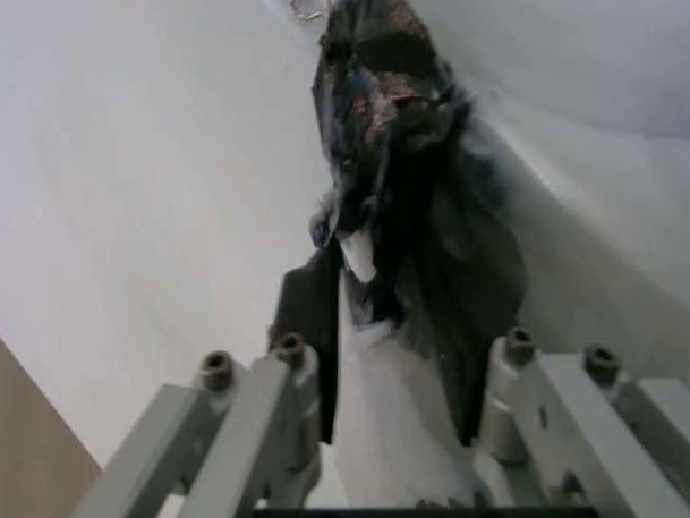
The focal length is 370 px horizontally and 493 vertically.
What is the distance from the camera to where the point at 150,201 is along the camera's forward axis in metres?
0.273

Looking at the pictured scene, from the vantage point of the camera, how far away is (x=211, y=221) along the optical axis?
0.814ft

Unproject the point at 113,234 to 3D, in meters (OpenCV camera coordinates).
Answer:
(-0.204, -0.017, 0.319)

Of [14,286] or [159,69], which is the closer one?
[159,69]

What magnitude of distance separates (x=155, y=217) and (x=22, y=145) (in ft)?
0.591

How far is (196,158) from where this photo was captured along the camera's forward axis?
23.2cm

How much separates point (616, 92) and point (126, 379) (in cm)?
50.3

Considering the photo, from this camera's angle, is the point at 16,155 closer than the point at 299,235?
No

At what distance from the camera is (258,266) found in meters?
0.243

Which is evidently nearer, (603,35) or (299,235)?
(603,35)

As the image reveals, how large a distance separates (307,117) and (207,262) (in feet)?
0.433

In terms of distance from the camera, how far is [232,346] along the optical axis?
0.967ft

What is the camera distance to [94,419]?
57.6 cm

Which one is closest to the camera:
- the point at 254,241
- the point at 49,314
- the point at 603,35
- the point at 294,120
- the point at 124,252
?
the point at 603,35

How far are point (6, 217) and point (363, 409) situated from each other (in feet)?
1.599

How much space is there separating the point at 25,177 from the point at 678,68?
1.614ft

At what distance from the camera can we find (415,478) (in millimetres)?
183

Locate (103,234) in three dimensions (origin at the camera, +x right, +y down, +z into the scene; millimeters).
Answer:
(-220, -17, 328)

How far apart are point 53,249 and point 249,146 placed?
0.329 m

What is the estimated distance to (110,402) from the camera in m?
0.507

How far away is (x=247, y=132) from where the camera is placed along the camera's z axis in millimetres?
204

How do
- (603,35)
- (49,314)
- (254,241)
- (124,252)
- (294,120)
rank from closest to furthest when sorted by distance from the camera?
1. (603,35)
2. (294,120)
3. (254,241)
4. (124,252)
5. (49,314)

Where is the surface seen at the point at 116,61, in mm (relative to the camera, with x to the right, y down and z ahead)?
(-147, -95, 233)
